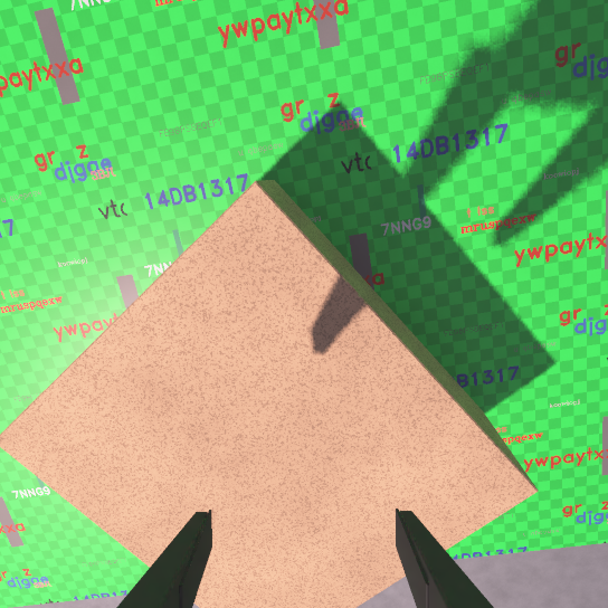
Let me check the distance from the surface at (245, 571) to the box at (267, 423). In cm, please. 10.7 cm
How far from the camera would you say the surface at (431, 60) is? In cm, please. 26.0 cm
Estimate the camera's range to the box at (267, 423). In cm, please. 23.6 cm
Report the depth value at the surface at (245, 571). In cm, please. 26.7 cm
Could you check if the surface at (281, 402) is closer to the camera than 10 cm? nope
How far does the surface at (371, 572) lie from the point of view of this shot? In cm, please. 26.3 cm
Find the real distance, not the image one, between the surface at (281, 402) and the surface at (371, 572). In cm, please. 12.8 cm
